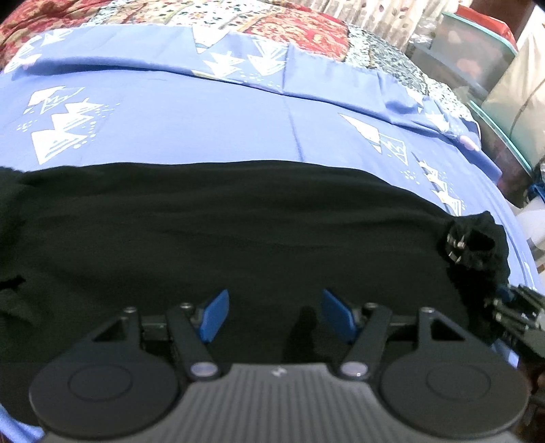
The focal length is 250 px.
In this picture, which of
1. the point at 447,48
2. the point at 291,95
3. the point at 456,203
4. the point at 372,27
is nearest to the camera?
the point at 456,203

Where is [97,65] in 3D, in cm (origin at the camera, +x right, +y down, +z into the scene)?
(-36.1, -33.6, 31.9)

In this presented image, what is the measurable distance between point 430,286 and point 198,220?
234mm

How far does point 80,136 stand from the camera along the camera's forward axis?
215 mm

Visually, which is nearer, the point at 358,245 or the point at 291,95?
the point at 358,245

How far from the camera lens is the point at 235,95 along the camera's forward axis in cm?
36.6

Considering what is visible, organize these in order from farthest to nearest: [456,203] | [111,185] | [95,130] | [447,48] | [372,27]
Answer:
1. [372,27]
2. [447,48]
3. [456,203]
4. [95,130]
5. [111,185]

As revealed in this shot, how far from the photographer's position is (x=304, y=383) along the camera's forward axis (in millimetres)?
55

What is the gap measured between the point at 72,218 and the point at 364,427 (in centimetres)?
23.4

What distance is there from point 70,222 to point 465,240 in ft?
1.32

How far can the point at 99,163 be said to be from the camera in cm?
20.7

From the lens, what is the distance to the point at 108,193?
185 mm

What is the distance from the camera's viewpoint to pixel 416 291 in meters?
0.22

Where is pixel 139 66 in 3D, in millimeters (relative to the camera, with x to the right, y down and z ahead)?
(-260, -313, 339)

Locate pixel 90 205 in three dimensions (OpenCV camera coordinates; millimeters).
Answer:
(-163, -25, 173)

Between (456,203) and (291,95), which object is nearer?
(456,203)

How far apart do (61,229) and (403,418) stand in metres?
0.24

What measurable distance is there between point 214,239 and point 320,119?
30.4 cm

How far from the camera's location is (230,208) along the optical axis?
21.2 centimetres

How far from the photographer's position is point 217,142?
0.28 meters

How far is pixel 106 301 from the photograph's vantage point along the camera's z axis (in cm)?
13.8

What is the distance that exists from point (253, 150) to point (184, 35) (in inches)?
14.28

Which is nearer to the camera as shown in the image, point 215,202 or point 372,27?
point 215,202
